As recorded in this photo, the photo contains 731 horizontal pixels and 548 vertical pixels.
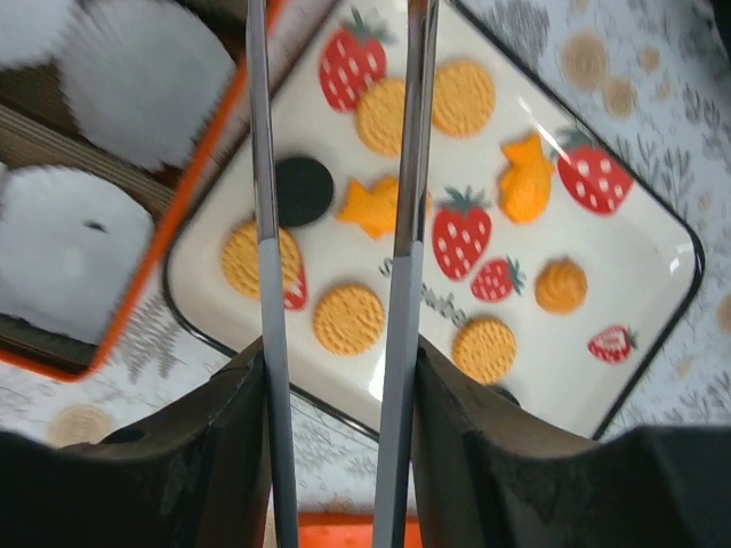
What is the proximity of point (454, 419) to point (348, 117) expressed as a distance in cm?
26.8

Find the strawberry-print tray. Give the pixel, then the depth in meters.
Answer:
[643, 246], 0.398 meters

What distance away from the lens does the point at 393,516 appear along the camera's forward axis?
0.113 m

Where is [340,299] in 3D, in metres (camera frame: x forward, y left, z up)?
(0.323, 0.016, -0.017)

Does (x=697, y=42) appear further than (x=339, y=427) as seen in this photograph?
Yes

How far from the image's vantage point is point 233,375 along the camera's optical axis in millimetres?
104

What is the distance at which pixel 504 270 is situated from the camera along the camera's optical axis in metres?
0.367

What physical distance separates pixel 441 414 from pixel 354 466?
297 mm

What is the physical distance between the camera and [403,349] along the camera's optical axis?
11.5 cm

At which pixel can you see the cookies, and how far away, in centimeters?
(350, 317), 32.6 centimeters

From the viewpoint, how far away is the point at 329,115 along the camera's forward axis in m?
0.315

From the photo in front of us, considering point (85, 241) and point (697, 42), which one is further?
point (697, 42)

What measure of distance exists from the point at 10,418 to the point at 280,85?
263 millimetres

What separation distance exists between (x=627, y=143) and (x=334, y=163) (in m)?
0.231

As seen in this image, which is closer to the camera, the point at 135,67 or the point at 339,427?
the point at 135,67

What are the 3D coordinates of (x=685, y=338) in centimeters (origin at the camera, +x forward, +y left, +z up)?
(43.1, -27.5, -5.6)

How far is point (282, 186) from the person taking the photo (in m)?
0.300

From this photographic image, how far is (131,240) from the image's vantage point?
0.286 meters

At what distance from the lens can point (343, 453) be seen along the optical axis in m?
0.355
